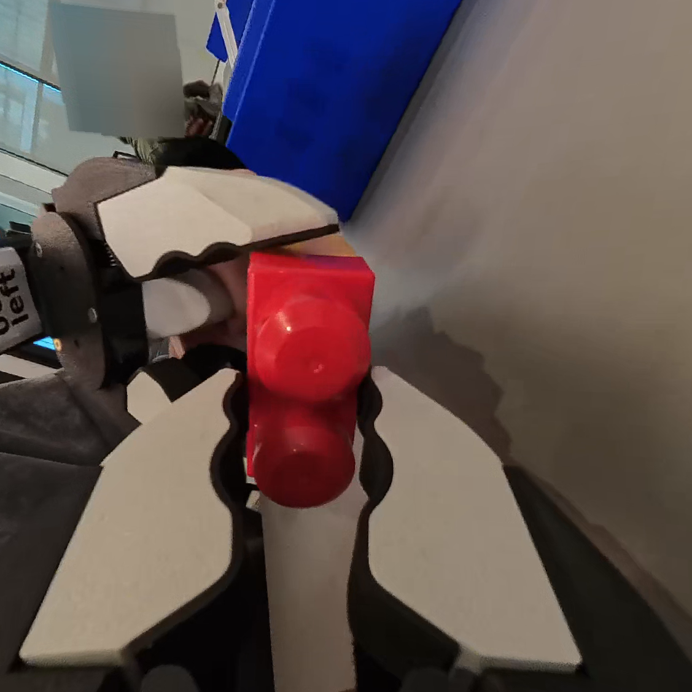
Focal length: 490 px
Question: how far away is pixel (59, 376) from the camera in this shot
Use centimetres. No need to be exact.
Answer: 44cm

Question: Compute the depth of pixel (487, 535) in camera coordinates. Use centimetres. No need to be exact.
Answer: 8cm

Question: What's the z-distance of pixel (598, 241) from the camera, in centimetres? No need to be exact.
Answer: 17cm

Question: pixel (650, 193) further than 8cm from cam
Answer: yes

